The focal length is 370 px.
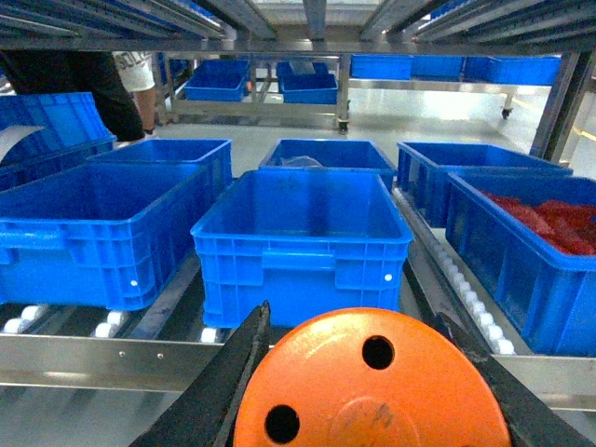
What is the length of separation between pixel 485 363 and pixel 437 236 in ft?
3.29

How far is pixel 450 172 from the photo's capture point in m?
0.92

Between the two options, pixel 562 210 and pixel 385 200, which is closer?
pixel 385 200

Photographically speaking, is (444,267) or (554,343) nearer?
(554,343)

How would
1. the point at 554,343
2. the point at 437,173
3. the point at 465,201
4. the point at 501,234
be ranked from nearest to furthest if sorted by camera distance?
the point at 554,343 → the point at 501,234 → the point at 465,201 → the point at 437,173

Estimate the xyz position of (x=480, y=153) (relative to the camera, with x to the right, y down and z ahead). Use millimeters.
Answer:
(636, -283, 1330)

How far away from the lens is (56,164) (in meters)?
1.06

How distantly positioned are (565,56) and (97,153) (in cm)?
145.2

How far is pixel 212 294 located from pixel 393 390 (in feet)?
1.76

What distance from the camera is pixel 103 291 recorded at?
615 mm

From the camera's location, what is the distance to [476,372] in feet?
0.22

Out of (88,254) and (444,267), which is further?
(444,267)

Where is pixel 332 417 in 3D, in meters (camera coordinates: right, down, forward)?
(0.005, 0.030, 0.061)

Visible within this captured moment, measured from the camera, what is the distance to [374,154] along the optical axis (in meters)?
1.21

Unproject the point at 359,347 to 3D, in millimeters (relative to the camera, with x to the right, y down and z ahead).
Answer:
(10, 20, 66)

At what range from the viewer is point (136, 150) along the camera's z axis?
124.8 centimetres

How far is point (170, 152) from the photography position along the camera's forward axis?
1.37 metres

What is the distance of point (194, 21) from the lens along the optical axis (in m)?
0.87

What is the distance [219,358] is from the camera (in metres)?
0.08

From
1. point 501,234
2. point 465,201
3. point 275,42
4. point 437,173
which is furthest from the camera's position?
point 275,42

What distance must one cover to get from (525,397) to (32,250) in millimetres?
698

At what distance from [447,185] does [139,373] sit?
2.570ft

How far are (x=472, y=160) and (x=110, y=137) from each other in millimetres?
1283
